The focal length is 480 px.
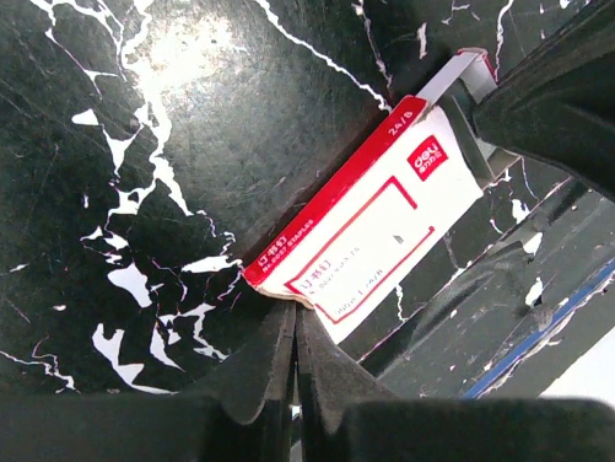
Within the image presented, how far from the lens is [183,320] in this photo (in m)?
0.133

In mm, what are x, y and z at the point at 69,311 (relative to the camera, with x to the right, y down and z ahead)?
(-58, 20, 116)

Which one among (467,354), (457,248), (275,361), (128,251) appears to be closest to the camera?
(275,361)

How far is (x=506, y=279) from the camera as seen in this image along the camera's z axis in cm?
21.1

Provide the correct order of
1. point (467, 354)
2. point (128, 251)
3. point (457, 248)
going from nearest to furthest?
1. point (128, 251)
2. point (457, 248)
3. point (467, 354)

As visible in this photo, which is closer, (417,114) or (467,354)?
(417,114)

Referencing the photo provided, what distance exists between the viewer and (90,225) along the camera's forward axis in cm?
10.9

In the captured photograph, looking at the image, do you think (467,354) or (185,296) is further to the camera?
(467,354)

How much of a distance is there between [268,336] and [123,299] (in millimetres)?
41

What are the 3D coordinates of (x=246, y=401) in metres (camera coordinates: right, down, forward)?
(-0.009, 0.026, 0.073)

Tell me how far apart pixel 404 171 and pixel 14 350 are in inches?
4.29

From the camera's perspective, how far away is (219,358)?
14.5 cm

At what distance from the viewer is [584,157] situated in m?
0.119

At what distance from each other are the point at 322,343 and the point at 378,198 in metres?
0.047

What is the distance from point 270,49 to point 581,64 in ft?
0.217

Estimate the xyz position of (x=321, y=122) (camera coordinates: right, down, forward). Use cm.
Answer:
(0.4, -2.8, 12.8)

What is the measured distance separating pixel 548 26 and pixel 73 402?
0.550 ft

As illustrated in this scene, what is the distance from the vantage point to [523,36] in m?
0.149

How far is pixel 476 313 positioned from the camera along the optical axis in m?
0.212

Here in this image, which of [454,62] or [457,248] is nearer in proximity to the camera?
[454,62]

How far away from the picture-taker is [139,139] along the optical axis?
0.350 feet

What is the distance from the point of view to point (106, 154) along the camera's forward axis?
0.105m
